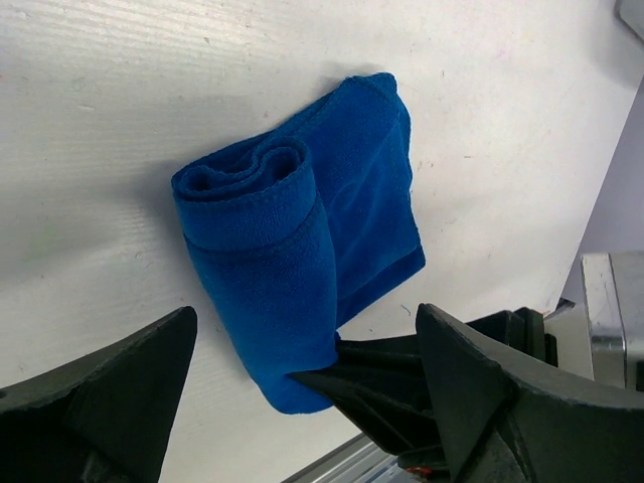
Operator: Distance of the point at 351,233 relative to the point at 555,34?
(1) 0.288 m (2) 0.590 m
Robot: 1
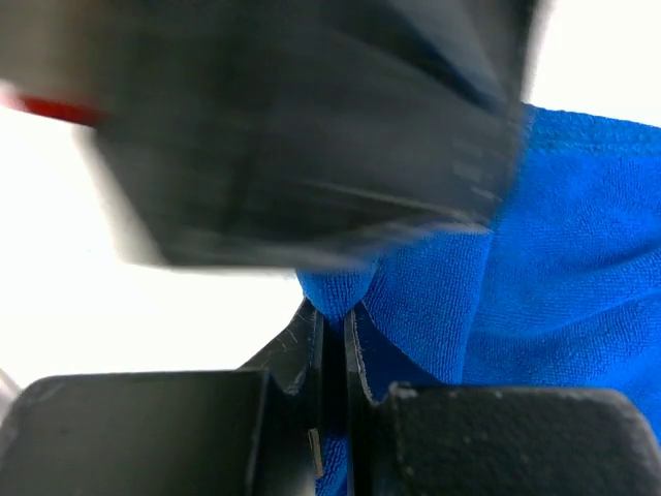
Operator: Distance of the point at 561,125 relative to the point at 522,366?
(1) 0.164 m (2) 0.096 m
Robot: 2
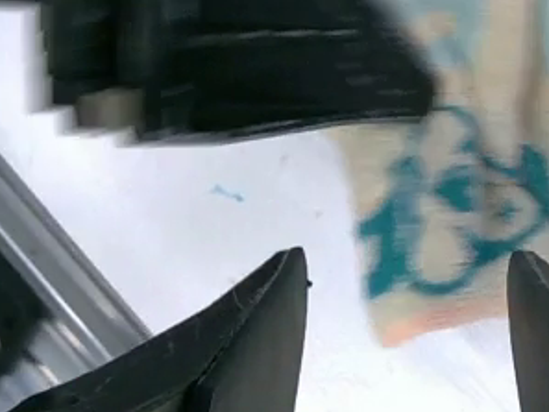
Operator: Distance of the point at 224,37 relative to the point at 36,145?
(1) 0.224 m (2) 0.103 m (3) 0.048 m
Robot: 1
